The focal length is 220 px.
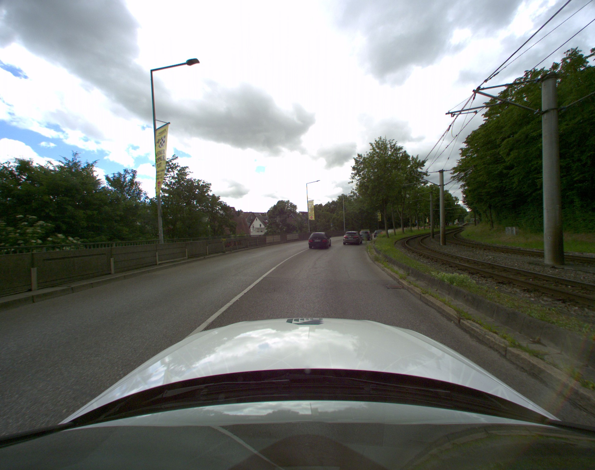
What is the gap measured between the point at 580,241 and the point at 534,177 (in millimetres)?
6393

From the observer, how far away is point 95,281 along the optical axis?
6546 millimetres

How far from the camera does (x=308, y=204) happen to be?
42.1 m

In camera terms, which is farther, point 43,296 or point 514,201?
point 514,201

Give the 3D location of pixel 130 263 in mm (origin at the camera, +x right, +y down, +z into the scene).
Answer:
(-6349, 1103, 8284)

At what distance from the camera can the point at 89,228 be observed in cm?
1244

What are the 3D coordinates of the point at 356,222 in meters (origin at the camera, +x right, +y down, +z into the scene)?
(19.34, -3.91, 78.67)

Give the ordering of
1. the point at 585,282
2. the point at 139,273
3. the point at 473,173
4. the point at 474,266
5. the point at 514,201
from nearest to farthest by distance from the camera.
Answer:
1. the point at 585,282
2. the point at 139,273
3. the point at 474,266
4. the point at 514,201
5. the point at 473,173

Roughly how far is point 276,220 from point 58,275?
1547 inches

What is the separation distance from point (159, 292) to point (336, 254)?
1119 cm

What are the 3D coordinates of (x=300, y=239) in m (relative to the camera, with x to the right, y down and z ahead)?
(-0.13, 0.92, 33.65)

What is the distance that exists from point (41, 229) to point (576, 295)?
18950 millimetres

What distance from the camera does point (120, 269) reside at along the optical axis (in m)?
7.79

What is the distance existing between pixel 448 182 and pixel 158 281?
23.0m

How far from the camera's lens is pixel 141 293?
575cm

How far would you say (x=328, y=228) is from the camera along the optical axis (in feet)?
202

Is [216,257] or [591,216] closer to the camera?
[216,257]

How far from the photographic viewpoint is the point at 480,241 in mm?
23196

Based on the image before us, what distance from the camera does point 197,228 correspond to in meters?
21.4

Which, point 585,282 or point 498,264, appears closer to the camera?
point 585,282

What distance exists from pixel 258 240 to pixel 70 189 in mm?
13530

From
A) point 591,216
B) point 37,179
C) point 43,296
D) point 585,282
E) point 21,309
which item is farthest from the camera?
point 591,216

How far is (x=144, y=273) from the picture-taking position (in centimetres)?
831
